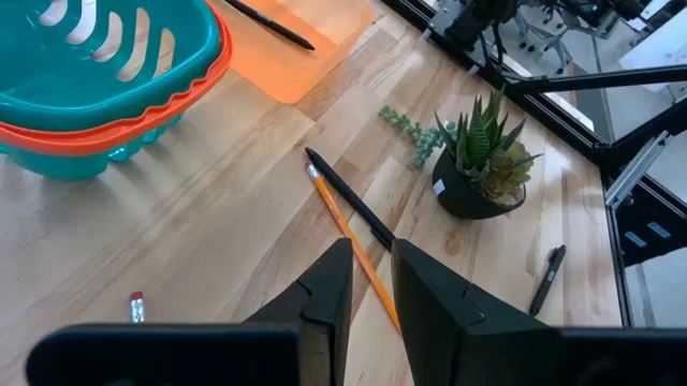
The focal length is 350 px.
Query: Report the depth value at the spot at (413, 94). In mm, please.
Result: 519
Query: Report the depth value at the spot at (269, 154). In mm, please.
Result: 340
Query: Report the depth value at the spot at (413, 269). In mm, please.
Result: 82
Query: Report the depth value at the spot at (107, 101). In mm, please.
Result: 191
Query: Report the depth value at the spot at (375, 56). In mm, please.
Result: 531
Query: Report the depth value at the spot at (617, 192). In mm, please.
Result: 611
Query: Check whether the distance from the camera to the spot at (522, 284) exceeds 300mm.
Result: Yes
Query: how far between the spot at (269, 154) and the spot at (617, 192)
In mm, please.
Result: 620
